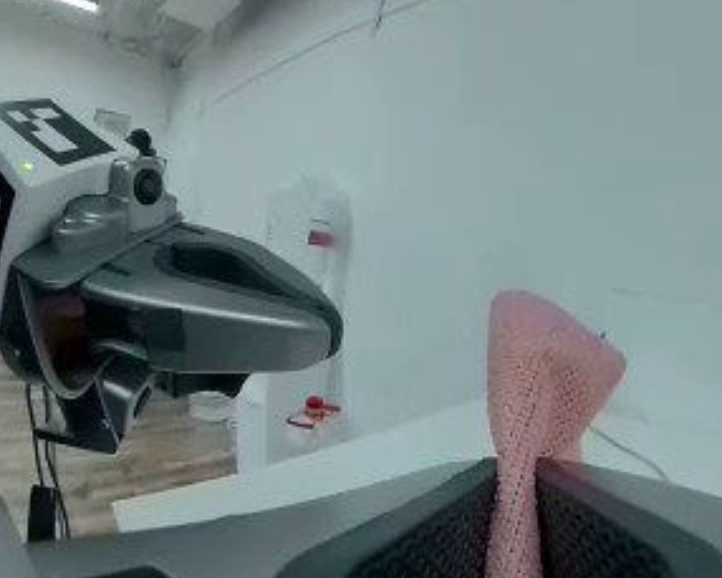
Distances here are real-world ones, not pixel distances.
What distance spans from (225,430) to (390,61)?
6.638ft

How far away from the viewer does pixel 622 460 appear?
0.538 m

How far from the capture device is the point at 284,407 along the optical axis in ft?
4.977

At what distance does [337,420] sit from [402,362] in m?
0.429

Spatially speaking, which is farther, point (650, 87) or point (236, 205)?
point (236, 205)

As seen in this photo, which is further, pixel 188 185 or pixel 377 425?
pixel 188 185

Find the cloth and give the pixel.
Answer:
(536, 405)

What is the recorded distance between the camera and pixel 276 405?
150.0 cm

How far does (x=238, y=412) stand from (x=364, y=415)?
551mm

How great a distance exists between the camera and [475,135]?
3.652 feet

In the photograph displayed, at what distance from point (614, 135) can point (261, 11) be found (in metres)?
2.944

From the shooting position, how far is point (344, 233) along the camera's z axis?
1610mm

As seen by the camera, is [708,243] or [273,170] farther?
[273,170]

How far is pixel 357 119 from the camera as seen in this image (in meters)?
1.600

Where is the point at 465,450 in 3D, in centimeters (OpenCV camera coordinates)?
(16.2, 28.0, 62.2)

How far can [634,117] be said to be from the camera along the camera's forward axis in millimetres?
721

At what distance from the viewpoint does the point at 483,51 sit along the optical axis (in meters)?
1.103

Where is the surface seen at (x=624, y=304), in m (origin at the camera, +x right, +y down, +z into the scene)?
(0.604, 0.043, 0.747)
